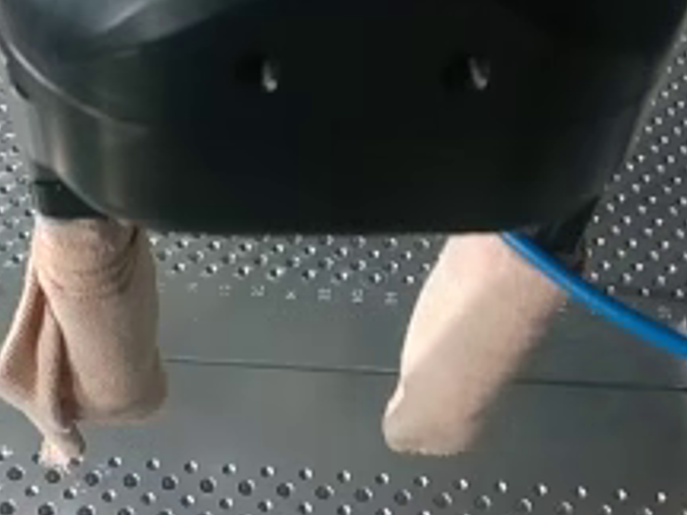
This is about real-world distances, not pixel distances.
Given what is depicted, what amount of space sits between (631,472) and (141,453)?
0.255 m

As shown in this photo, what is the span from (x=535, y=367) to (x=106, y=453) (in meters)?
0.245

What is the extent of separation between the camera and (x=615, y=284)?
1.990ft

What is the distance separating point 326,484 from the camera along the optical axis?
0.493 meters

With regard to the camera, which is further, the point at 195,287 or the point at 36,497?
the point at 195,287

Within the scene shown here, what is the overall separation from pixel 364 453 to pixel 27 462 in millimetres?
177

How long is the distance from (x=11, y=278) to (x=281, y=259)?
16.5 cm

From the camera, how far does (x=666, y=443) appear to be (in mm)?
531

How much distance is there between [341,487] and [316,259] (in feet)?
0.524

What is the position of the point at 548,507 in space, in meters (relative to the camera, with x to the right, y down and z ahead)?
(0.103, 0.127, 0.498)

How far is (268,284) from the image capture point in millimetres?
583

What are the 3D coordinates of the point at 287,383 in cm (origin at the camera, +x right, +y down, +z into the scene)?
(-3.1, 7.0, 53.4)

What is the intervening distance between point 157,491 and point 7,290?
166mm

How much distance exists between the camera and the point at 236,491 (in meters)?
0.485

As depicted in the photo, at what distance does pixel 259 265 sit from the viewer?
0.591m

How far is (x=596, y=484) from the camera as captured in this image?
50.9cm

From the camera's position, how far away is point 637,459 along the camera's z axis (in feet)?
1.716

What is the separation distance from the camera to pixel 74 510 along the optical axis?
0.467 meters

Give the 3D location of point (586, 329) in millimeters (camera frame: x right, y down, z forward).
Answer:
(140, 42, 581)
